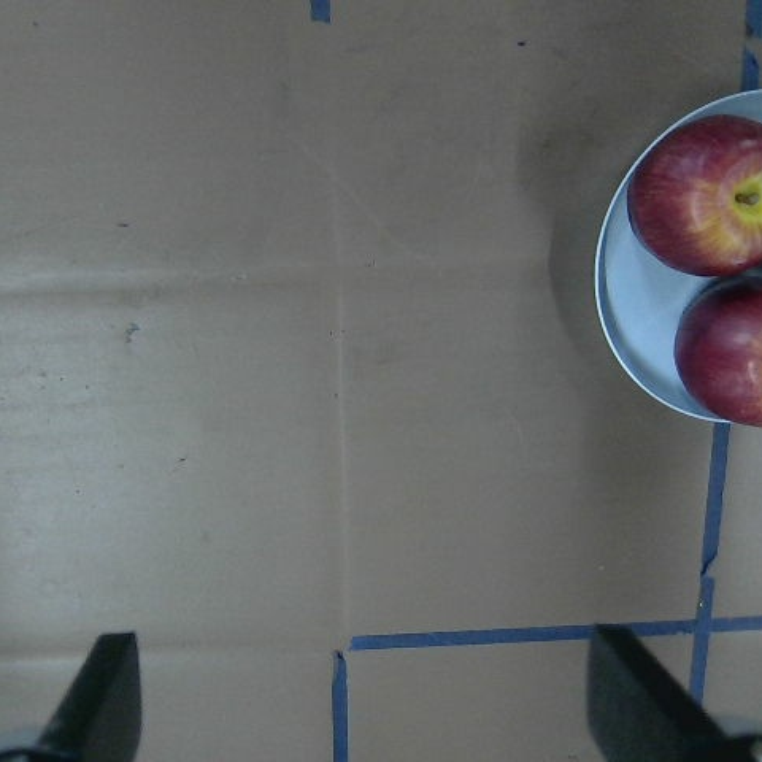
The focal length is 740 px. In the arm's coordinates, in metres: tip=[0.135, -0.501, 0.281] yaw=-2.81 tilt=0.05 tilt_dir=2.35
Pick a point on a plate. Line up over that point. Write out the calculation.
Plate: pixel (642, 294)
Spot straight below the gripper: (317, 409)
Gap right in the picture ~ 0.185 m
Gap up in the picture ~ 0.062 m
Picture right, in the arm's axes = (cos(yaw), sin(yaw)) = (cos(-2.81), sin(-2.81)) = (-0.946, -0.326)
Picture up, in the arm's axes = (-sin(yaw), cos(yaw)) = (0.326, -0.946)
Move = gap right * picture right + gap up * picture up = 0.185 * (-0.946, -0.326) + 0.062 * (0.326, -0.946) = (-0.155, -0.119) m
Goal = tip + move = (0.135, -0.501) + (-0.155, -0.119) = (-0.020, -0.620) m
Length of the move = sqrt((-0.155)**2 + (-0.119)**2) = 0.195 m
Already lined up (within 0.02 m)? 0.195 >= 0.02, so no
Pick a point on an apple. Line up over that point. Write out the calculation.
Apple: pixel (716, 197)
Spot straight below the gripper: (317, 409)
Gap right in the picture ~ 0.188 m
Gap up in the picture ~ 0.110 m
Picture right, in the arm's axes = (cos(yaw), sin(yaw)) = (cos(-2.81), sin(-2.81)) = (-0.946, -0.326)
Picture up, in the arm's axes = (-sin(yaw), cos(yaw)) = (0.326, -0.946)
Move = gap right * picture right + gap up * picture up = 0.188 * (-0.946, -0.326) + 0.110 * (0.326, -0.946) = (-0.142, -0.165) m
Goal = tip + move = (0.135, -0.501) + (-0.142, -0.165) = (-0.007, -0.666) m
Length of the move = sqrt((-0.142)**2 + (-0.165)**2) = 0.218 m
Already lined up (within 0.02 m)? 0.218 >= 0.02, so no
